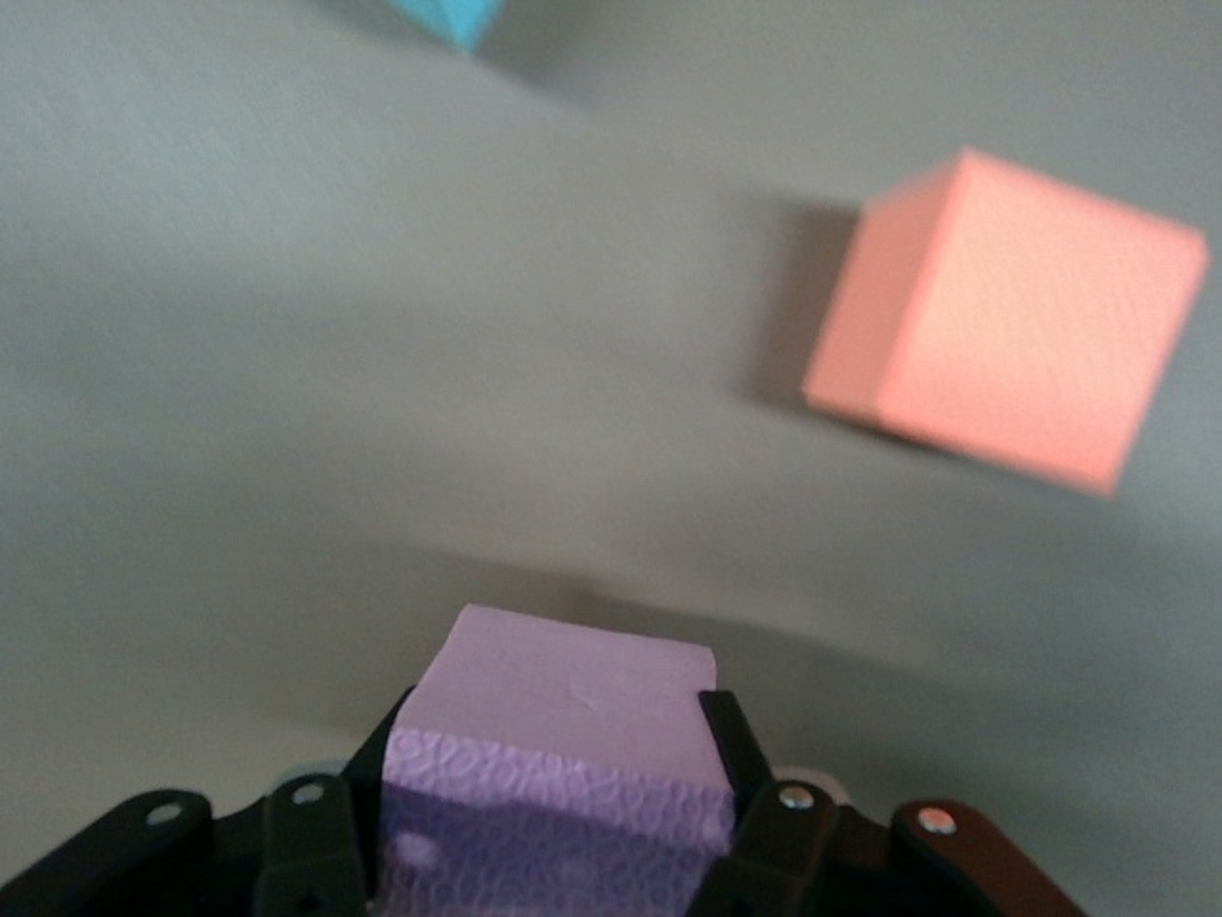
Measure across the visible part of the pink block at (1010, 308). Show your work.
Real span ≈ 6.0 cm
Edges: (961, 451), (1055, 180)
Span in pixels = √((1055 - 961)² + (451 - 180)²) = 287 px
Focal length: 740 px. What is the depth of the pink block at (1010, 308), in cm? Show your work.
Depth = focal length · real span / span in pixels = 740 · 6.0 / 287 = 15.5 cm
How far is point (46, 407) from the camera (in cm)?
22.0
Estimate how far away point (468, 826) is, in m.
0.112
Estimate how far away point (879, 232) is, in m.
0.200
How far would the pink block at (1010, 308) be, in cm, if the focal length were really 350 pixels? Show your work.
Depth = focal length · real span / span in pixels = 350 · 6.0 / 287 = 7.3 cm
